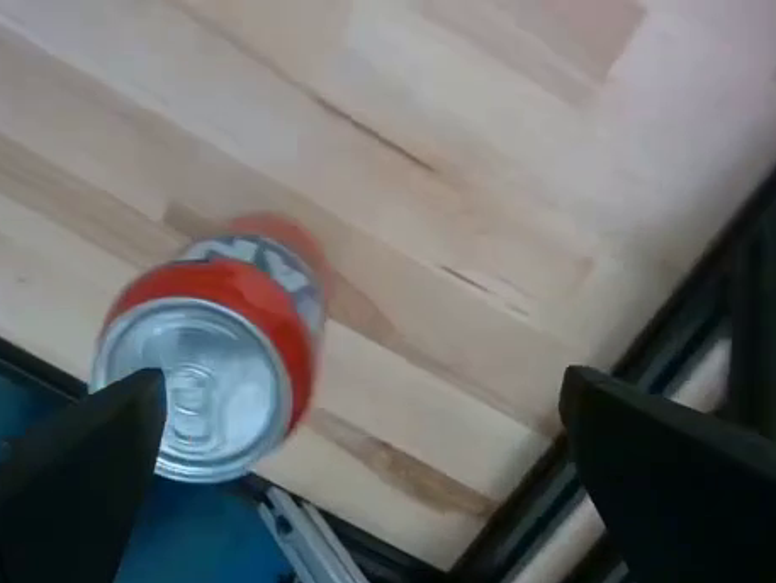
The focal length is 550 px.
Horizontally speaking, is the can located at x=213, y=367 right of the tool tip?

no

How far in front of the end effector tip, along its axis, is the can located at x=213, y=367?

approximately 39 mm

